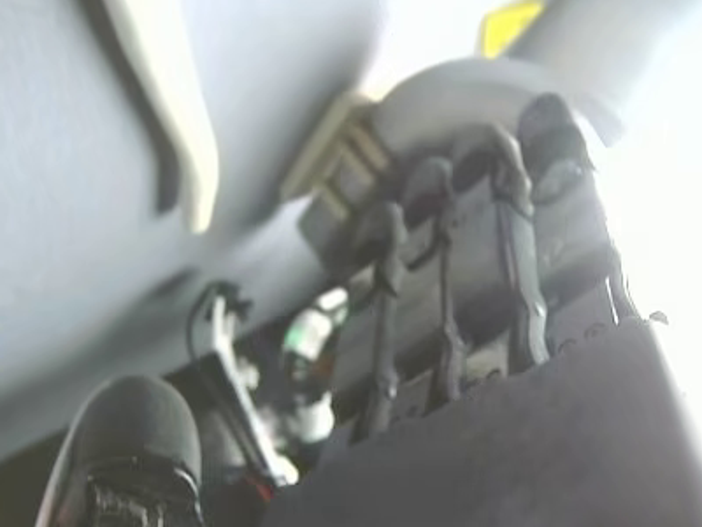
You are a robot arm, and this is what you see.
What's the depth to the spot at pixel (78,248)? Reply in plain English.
The depth is 0.353 m.

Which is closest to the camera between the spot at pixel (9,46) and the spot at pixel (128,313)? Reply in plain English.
The spot at pixel (9,46) is in front.

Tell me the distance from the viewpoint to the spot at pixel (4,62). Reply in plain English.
About 0.214 m from the camera.

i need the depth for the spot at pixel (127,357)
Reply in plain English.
Maybe 0.583 m.

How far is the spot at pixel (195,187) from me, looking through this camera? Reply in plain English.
0.334 m or so.

